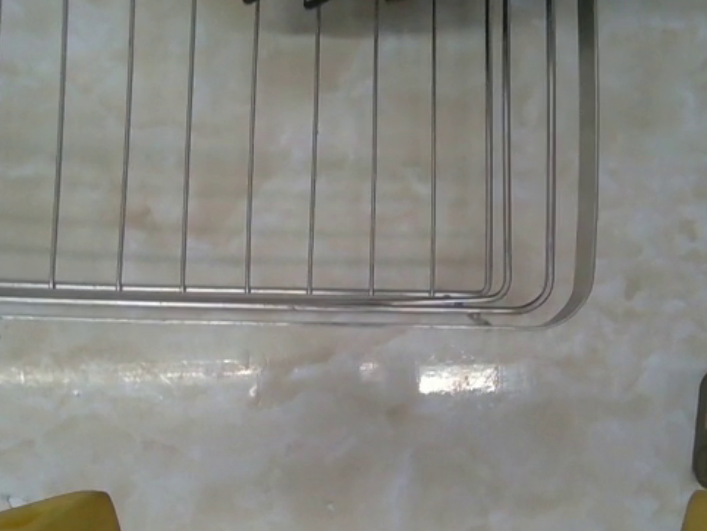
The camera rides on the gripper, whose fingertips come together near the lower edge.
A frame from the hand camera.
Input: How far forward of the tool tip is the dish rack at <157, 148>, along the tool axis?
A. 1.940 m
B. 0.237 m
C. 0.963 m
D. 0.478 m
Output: B.
